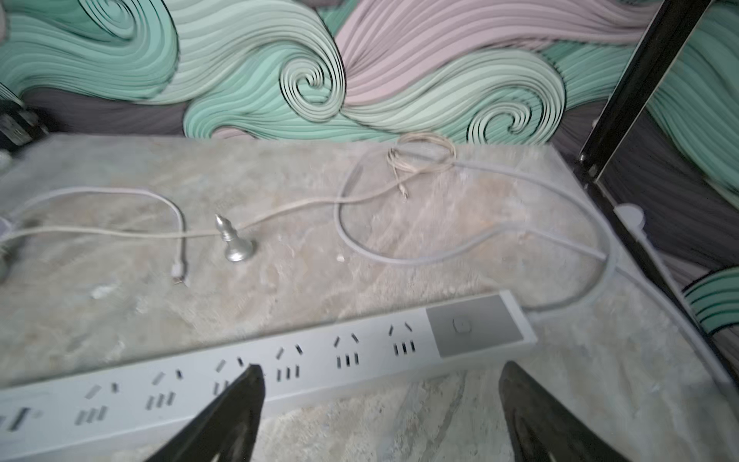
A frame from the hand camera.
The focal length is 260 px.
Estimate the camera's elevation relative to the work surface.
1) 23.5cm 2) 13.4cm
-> 1)
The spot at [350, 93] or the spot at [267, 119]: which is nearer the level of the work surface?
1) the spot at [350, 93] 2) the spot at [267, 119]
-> 2)
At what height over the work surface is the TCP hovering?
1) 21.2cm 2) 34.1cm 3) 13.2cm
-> 3)
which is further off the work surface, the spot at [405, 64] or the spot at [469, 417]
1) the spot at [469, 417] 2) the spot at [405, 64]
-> 2)
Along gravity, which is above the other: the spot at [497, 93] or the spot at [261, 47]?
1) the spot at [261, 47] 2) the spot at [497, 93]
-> 1)
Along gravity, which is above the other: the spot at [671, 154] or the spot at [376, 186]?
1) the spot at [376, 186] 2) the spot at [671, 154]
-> 2)
